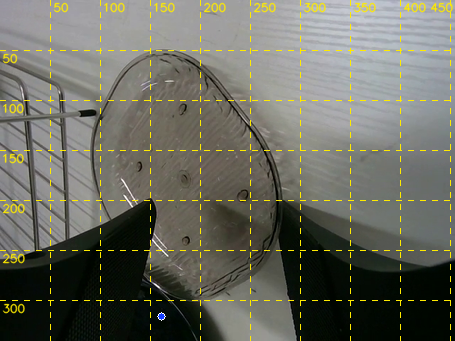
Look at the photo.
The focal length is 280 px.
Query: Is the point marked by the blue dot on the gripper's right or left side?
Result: Left.
